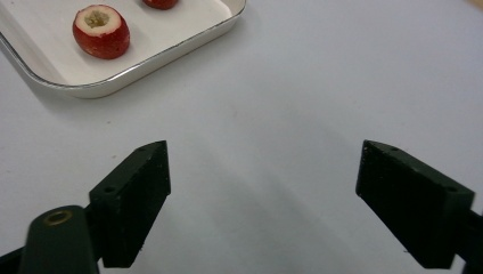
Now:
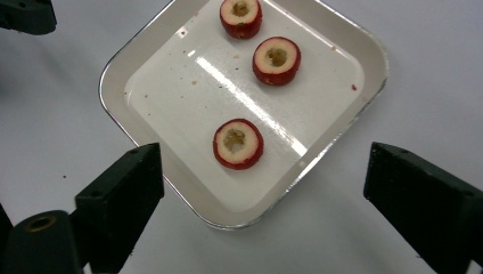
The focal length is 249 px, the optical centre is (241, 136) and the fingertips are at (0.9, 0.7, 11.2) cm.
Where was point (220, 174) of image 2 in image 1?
[78, 61]
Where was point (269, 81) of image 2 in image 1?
[151, 1]
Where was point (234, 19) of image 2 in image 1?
out of view
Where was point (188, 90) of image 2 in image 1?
out of view
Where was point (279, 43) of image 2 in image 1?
out of view
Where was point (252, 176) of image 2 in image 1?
[112, 68]
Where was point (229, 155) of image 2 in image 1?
[86, 28]
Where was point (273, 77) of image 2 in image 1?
out of view
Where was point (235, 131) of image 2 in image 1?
[100, 15]
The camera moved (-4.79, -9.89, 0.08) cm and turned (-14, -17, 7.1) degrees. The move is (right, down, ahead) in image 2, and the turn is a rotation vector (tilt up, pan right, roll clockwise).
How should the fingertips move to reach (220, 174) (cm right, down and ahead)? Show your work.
In image 1: (78, 61)
Lens distortion: small
Corrected for the turn = (78, 61) rotated by (14, 17, -7.1) degrees = (148, 21)
Disparity in y = 21 - 174 = -153 px
Pixels from centre = 21 - 136 = -115 px
Depth = (focal length * move down - pixels from centre * move ahead) / disparity = (249 * (-9.89) - (-115) * 0.08) / (-153) = (-2462.61 - (-9.2)) / (-153) = -2453.41 / (-153) = 16.0 cm
Right of the camera = (x - centre x) * depth / focal length = (220 - 241) * 16.0 / 249 = -1.3 cm
Down from the camera = (y - centre y) * depth / focal length = (174 - 136) * 16.0 / 249 = 2.4 cm
Offset = (right, down, depth) - fingertips = (-1.3, 2.4, 16.0) - (0.9, 0.7, 11.2) = (-2.2, 1.7, 4.8) cm
Is that point where the fingertips would close? no
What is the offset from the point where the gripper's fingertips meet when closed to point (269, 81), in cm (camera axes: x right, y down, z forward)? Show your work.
In image 1: (151, 1)
Lens distortion: small
Corrected for the turn = (151, 1) rotated by (14, 17, -7.1) degrees = (199, -67)
Disparity in y = -67 - 81 = -148 px
Pixels from centre = -67 - 136 = -203 px
Depth = (focal length * move down - pixels from centre * move ahead) / disparity = (249 * (-9.89) - (-203) * 0.08) / (-148) = (-2462.61 - (-16.24)) / (-148) = -2446.37 / (-148) = 16.5 cm
Right of the camera = (x - centre x) * depth / focal length = (269 - 241) * 16.5 / 249 = 1.9 cm
Down from the camera = (y - centre y) * depth / focal length = (81 - 136) * 16.5 / 249 = -3.6 cm
Offset = (right, down, depth) - fingertips = (1.9, -3.6, 16.5) - (0.9, 0.7, 11.2) = (1.0, -4.3, 5.3) cm
Is that point where the fingertips would close? no
